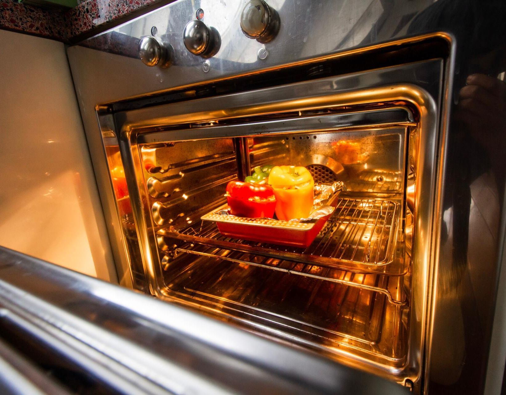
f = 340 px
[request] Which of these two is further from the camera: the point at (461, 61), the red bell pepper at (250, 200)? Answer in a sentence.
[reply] The farther one is the red bell pepper at (250, 200).
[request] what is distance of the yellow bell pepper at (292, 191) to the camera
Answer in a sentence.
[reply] It's roughly 21.9 inches from the lens.
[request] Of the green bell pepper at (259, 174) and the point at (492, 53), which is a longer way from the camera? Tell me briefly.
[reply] Farther: the green bell pepper at (259, 174)
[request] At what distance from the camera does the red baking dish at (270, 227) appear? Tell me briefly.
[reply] Depth: 20.4 inches.
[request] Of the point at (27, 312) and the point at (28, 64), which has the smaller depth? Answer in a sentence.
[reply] The point at (27, 312) sits closer.
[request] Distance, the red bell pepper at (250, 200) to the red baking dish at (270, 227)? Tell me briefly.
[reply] About 2.6 inches.
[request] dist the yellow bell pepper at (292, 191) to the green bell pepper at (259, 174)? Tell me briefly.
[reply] About 4.1 inches.
